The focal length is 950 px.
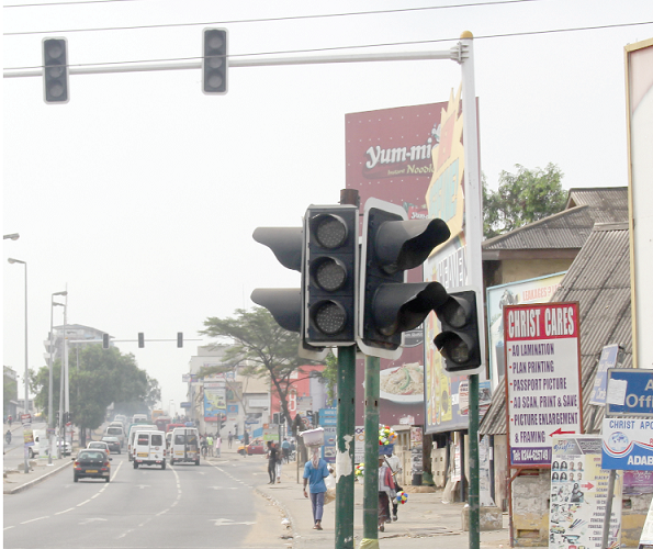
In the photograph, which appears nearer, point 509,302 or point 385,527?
point 385,527

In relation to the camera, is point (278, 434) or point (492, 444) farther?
point (278, 434)

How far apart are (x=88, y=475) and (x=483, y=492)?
1151 inches

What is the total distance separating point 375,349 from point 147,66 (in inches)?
289

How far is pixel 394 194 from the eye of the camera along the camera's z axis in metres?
48.5

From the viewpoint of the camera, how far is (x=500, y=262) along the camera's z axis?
90.9 ft

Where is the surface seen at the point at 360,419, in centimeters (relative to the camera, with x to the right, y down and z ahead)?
(166, 708, 4616)

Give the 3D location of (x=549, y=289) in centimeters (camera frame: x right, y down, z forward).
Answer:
(573, 38, 2437)

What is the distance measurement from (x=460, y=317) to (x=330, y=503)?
70.8ft

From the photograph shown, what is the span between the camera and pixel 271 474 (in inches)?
1627

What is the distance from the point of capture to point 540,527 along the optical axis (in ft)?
47.4

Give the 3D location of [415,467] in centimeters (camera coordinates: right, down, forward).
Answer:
(338, 732, 3604)

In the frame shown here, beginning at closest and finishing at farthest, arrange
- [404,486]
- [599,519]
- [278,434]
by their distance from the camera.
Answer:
[599,519]
[404,486]
[278,434]

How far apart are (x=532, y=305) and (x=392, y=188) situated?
3569cm

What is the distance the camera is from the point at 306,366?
79.9m

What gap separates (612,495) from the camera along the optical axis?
412 inches

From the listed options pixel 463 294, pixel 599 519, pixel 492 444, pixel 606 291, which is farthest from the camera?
pixel 492 444

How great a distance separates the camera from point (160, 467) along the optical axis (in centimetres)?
6177

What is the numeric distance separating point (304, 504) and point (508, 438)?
51.0 feet

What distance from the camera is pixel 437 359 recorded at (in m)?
29.0

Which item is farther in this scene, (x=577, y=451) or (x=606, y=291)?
(x=606, y=291)

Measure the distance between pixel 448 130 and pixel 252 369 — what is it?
1731 inches

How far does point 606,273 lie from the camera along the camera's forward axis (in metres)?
19.9
